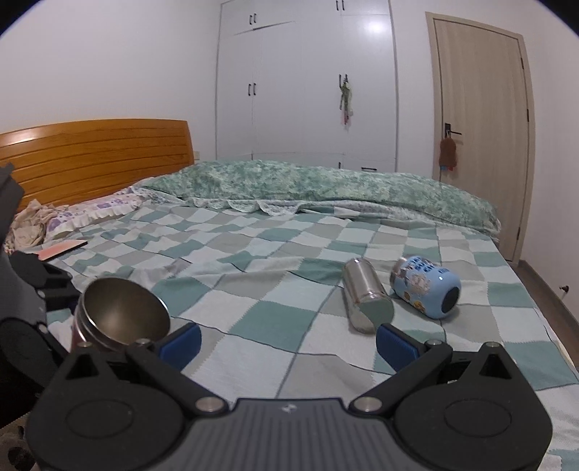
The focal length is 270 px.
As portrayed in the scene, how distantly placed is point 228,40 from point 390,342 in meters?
3.125

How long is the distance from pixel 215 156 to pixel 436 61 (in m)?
2.294

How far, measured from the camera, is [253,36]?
195.3 cm

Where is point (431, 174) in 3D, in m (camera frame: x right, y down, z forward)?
(1.134, -0.697, 1.837)

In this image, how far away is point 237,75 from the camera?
2169 mm

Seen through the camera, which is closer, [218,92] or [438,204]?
[438,204]

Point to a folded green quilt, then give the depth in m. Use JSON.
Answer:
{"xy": [326, 188], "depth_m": 1.052}

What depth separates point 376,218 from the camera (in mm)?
923

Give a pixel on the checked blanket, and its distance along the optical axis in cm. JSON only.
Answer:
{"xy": [253, 312], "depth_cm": 42.2}

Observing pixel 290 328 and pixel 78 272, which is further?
pixel 78 272

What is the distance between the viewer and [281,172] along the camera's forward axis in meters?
1.256

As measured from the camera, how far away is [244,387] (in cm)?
27.1

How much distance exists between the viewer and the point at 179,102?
6.401ft

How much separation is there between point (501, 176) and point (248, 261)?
2167 mm

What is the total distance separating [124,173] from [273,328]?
68.47 inches

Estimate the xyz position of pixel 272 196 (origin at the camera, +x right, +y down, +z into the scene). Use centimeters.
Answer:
(-6.8, -28.4, 113.7)

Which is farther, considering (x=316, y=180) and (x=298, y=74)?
(x=298, y=74)

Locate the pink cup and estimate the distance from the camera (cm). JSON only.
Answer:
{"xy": [123, 315], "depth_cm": 18.4}

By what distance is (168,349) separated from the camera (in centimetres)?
10.0

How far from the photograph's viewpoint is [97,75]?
1.162 metres
